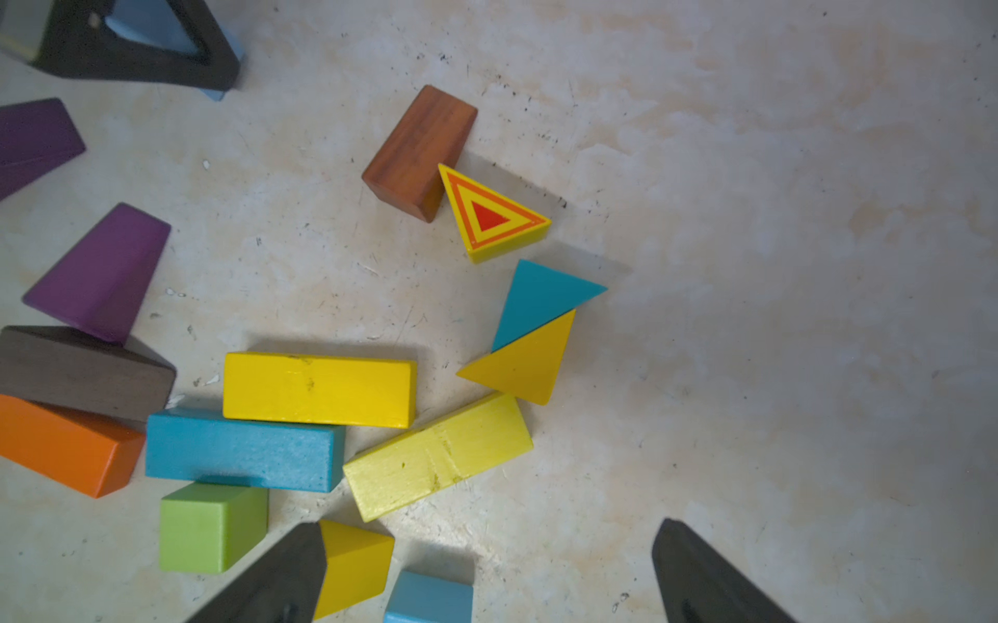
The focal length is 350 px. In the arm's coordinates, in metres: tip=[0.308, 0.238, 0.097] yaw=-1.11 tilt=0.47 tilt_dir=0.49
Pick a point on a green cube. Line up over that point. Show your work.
Green cube: at (213, 517)
Spot straight below the gripper: (496, 447)
Gap right in the picture: about -0.124 m
Gap up in the picture: about -0.027 m
Picture right, in the arm's axes = (cos(yaw), sin(yaw)) = (cos(-1.11), sin(-1.11)) = (0.445, -0.896)
Picture up, in the arm's axes = (-sin(yaw), cos(yaw)) = (0.896, 0.445)
Move = gap right * picture right + gap up * picture up = -0.124 * (0.445, -0.896) + (-0.027) * (0.896, 0.445) = (-0.079, 0.099) m
New position = tip + move = (0.308, 0.238) + (-0.079, 0.099) = (0.229, 0.337) m
Distance to move = sqrt((-0.079)^2 + 0.099^2) = 0.127 m
Lined up to begin with (within 0.02 m)? 0.127 >= 0.02, so no
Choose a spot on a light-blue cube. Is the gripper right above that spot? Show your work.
Light-blue cube: at (202, 446)
Spot straight below the gripper: (496, 447)
Gap right in the picture: about -0.142 m
Gap up in the picture: about -0.002 m
Picture right, in the arm's axes = (cos(yaw), sin(yaw)) = (cos(-1.11), sin(-1.11)) = (0.445, -0.896)
Picture up, in the arm's axes = (-sin(yaw), cos(yaw)) = (0.896, 0.445)
Move = gap right * picture right + gap up * picture up = -0.142 * (0.445, -0.896) + (-0.002) * (0.896, 0.445) = (-0.065, 0.126) m
New position = tip + move = (0.308, 0.238) + (-0.065, 0.126) = (0.243, 0.364) m
Distance to move = sqrt((-0.065)^2 + 0.126^2) = 0.142 m
Lined up (within 0.02 m)? 0.142 >= 0.02, so no
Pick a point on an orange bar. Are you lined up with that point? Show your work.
Orange bar: at (81, 452)
Spot straight below the gripper: (496, 447)
Gap right in the picture: about -0.200 m
Gap up in the picture: about -0.005 m
Picture right, in the arm's axes = (cos(yaw), sin(yaw)) = (cos(-1.11), sin(-1.11)) = (0.445, -0.896)
Picture up, in the arm's axes = (-sin(yaw), cos(yaw)) = (0.896, 0.445)
Move = gap right * picture right + gap up * picture up = -0.200 * (0.445, -0.896) + (-0.005) * (0.896, 0.445) = (-0.093, 0.177) m
New position = tip + move = (0.308, 0.238) + (-0.093, 0.177) = (0.215, 0.415) m
Distance to move = sqrt((-0.093)^2 + 0.177^2) = 0.200 m
Lined up (within 0.02 m)? 0.200 >= 0.02, so no
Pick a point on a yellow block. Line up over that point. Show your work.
Yellow block: at (473, 439)
Spot straight below the gripper: (496, 447)
Gap right in the picture: about -0.011 m
Gap up in the picture: about 0.003 m
Picture right, in the arm's axes = (cos(yaw), sin(yaw)) = (cos(-1.11), sin(-1.11)) = (0.445, -0.896)
Picture up, in the arm's axes = (-sin(yaw), cos(yaw)) = (0.896, 0.445)
Move = gap right * picture right + gap up * picture up = -0.011 * (0.445, -0.896) + 0.003 * (0.896, 0.445) = (-0.002, 0.011) m
New position = tip + move = (0.308, 0.238) + (-0.002, 0.011) = (0.306, 0.249) m
Distance to move = sqrt((-0.002)^2 + 0.011^2) = 0.011 m
Lined up to begin with (within 0.02 m)? 0.011 < 0.02, so yes
